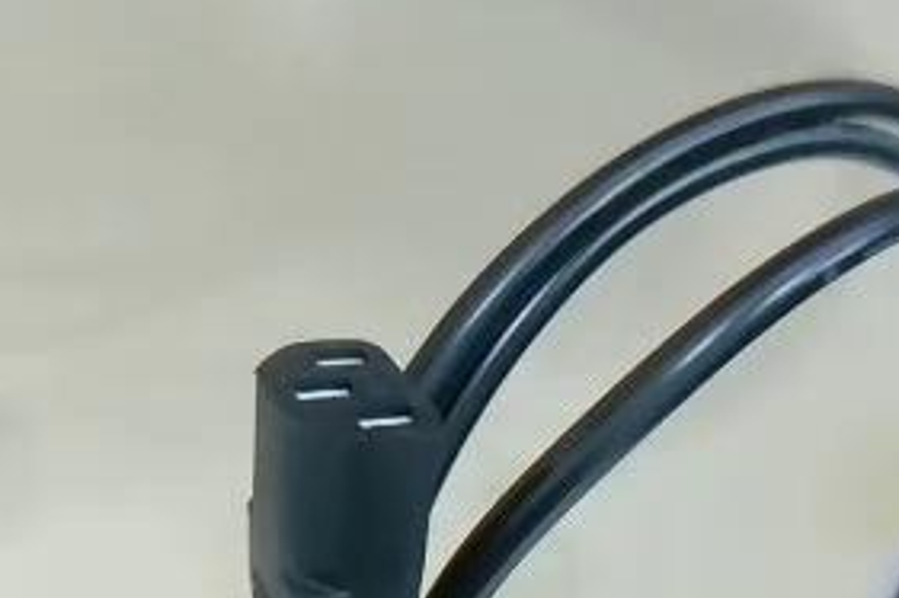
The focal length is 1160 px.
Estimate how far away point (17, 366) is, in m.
0.31
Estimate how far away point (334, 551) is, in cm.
11.5
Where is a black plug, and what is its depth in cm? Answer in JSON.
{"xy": [347, 471], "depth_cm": 11.1}
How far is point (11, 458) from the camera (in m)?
0.32
